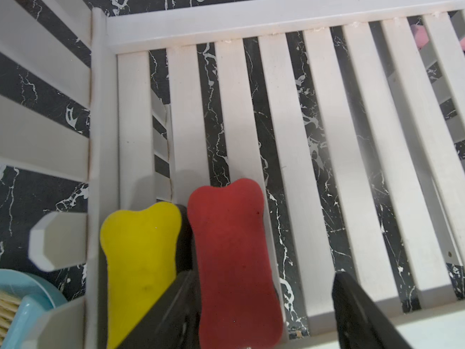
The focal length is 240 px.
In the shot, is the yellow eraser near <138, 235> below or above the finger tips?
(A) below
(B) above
B
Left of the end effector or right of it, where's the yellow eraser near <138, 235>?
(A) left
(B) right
A
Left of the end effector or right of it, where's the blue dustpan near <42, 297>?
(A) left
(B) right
A
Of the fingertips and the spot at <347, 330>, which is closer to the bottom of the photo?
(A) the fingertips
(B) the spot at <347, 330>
B
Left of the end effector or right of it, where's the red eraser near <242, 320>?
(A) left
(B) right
A
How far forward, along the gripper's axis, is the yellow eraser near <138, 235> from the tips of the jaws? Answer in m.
0.019m
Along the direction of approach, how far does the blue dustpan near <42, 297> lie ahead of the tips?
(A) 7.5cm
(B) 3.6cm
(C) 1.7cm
A
